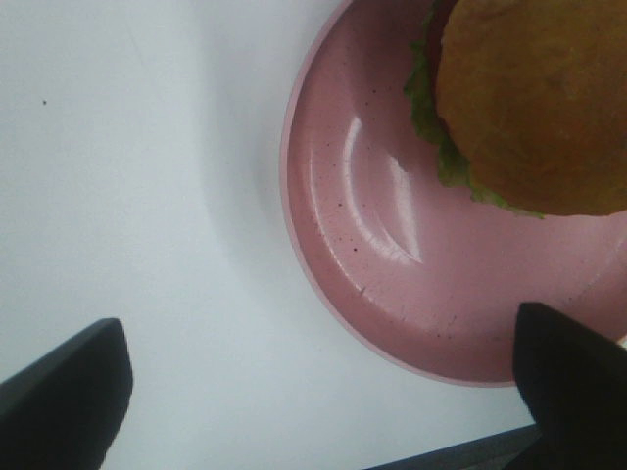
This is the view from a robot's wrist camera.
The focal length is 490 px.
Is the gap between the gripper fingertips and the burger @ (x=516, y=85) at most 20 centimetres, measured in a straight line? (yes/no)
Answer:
yes
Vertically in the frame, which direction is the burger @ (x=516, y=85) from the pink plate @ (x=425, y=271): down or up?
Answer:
up
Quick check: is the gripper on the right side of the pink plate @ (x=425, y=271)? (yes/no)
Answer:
no
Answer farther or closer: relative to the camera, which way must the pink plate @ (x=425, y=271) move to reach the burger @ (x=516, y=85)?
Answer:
closer
